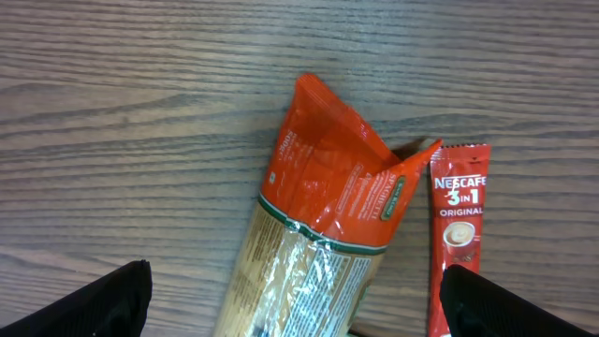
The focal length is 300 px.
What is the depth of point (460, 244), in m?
0.184
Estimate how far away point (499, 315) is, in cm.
6.8
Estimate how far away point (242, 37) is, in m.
0.172
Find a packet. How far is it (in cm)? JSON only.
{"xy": [338, 188], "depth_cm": 14.8}
